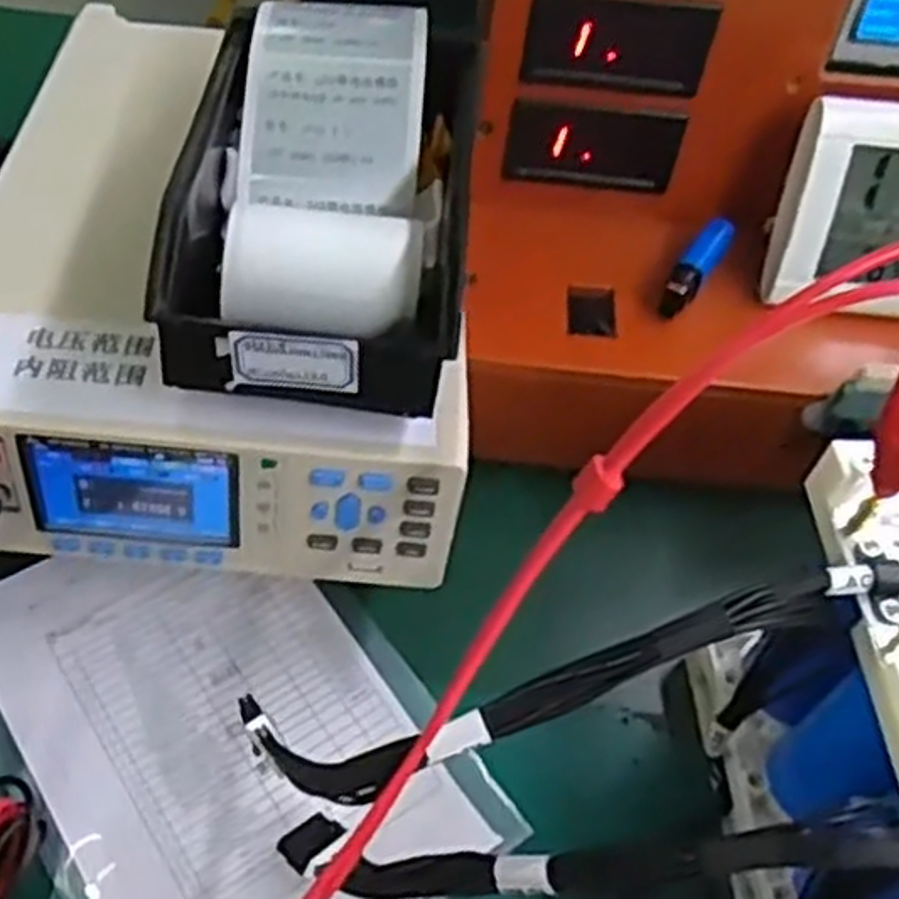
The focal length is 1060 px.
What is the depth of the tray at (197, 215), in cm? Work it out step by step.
Endpoints: (253, 14), (219, 390)
Physical span ≈ 14.5 cm
Span in the image = √((253 - 219)² + (390 - 14)²) = 378 px
Distance from the camera = focal length · physical span / span in the image = 1060 · 14.5 / 378 = 40.7 cm
